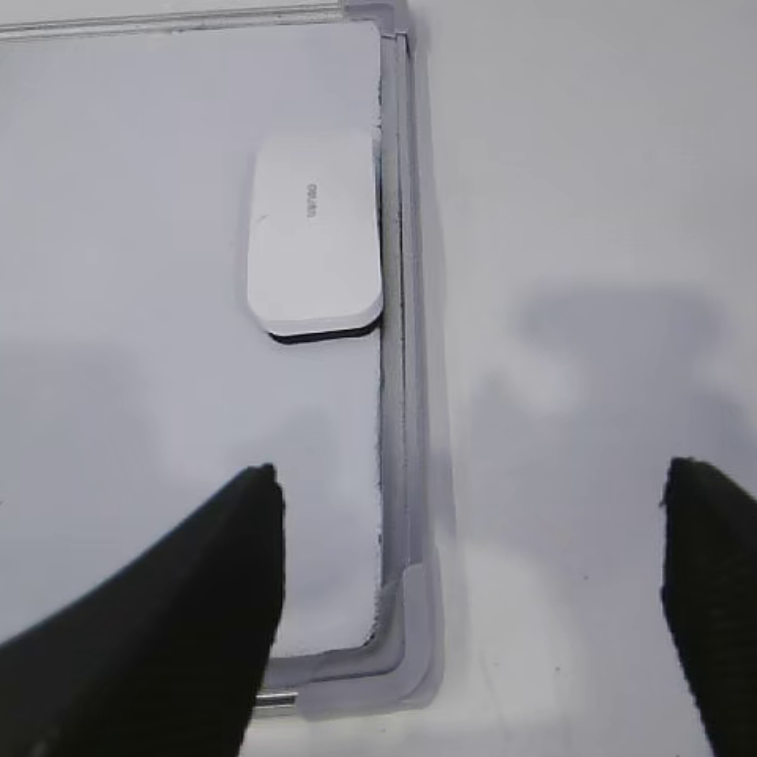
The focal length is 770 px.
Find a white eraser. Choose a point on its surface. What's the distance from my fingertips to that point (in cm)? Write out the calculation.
Where the fingertips would meet: pixel (470, 512), depth ≈ 12.1 cm
White eraser: pixel (314, 283), depth ≈ 35.6 cm
Ahead = object depth - fingertip depth = 35.6 - 12.1 = 23.5 cm
Right of the fingertips ≈ -7.4 cm
Down from the fingertips ≈ -5.6 cm
Total distance = √(ahead² + right² + down²) = √(23.5² + (-7.4)² + (-5.6)²) = 25.3 cm
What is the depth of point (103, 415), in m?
0.345
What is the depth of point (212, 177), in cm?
43.5
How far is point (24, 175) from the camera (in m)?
0.439
